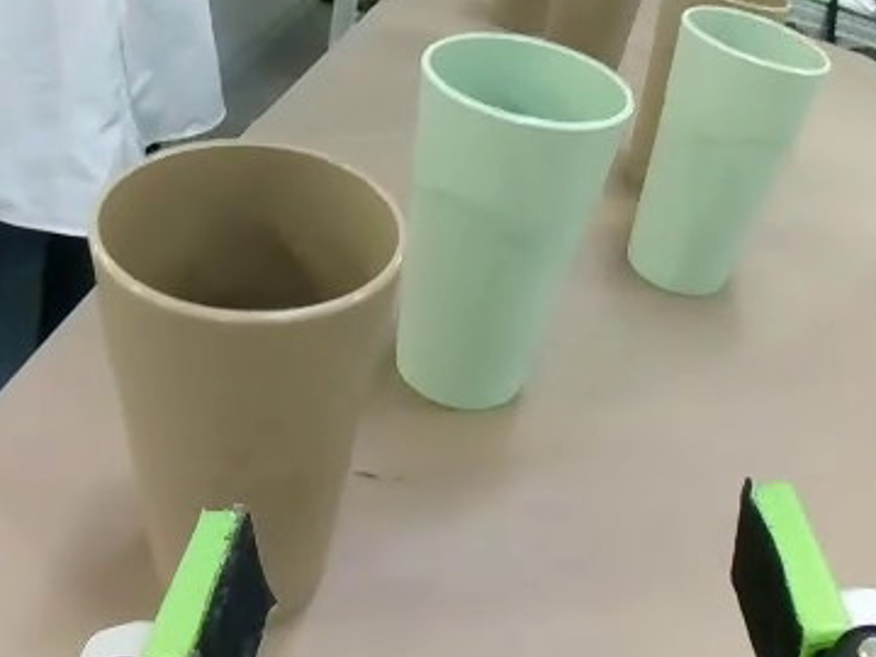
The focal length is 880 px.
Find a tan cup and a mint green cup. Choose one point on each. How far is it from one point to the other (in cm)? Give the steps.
Tan cup: pixel (246, 259), depth ≈ 28.0 cm
Mint green cup: pixel (512, 227), depth ≈ 34.5 cm
Offset across the image ≈ 9.3 cm
Depth offset = 34.5 − 28.0 = 6.5 cm
Total distance = √(offset across the image² + depth offset²) = √(9.3² + 6.5²) = 11.3 cm
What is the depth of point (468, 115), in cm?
32.0
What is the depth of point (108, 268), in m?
0.211
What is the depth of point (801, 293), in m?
0.543
